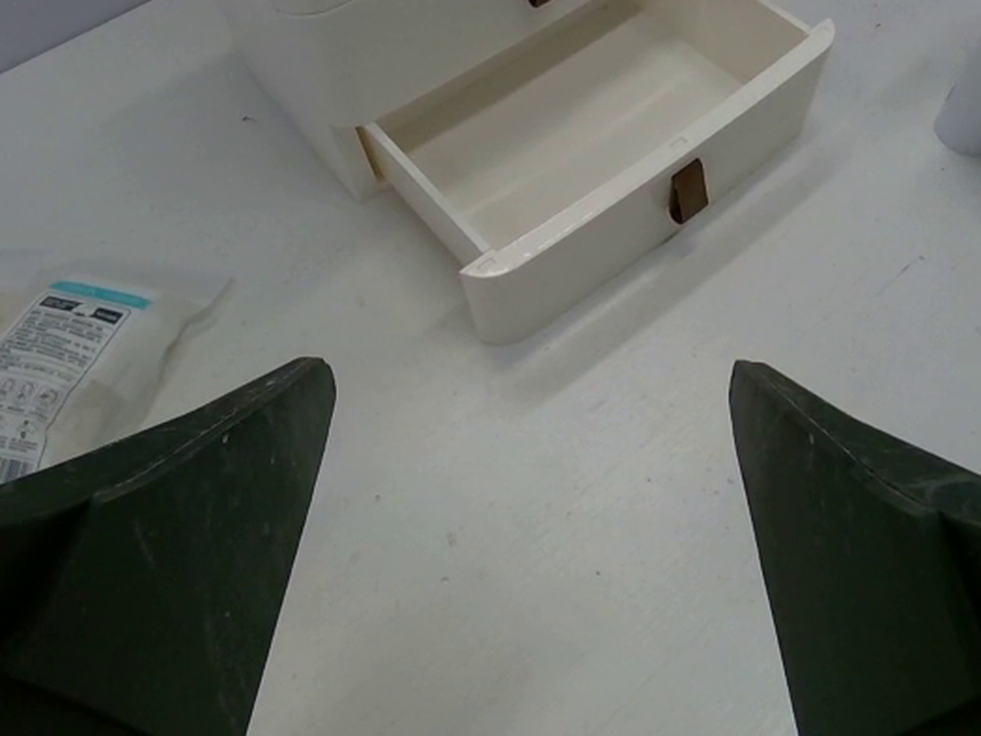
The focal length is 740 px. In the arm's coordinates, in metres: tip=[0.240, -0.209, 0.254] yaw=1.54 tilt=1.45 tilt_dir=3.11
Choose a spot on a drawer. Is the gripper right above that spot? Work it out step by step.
Drawer: at (570, 155)
Going straight down, the gripper lands at: (556, 595)
Gap right in the picture ~ 0.009 m
Gap up in the picture ~ 0.269 m
Picture right, in the arm's axes = (cos(yaw), sin(yaw)) = (cos(1.54), sin(1.54)) = (0.031, 1.000)
Picture up, in the arm's axes = (-sin(yaw), cos(yaw)) = (-1.000, 0.031)
Move = gap right * picture right + gap up * picture up = 0.009 * (0.031, 1.000) + 0.269 * (-1.000, 0.031) = (-0.269, 0.017) m
Goal = tip + move = (0.240, -0.209) + (-0.269, 0.017) = (-0.029, -0.192) m
Length of the move = sqrt((-0.269)**2 + 0.017**2) = 0.270 m
Lined up (within 0.02 m)? 0.270 >= 0.02, so no
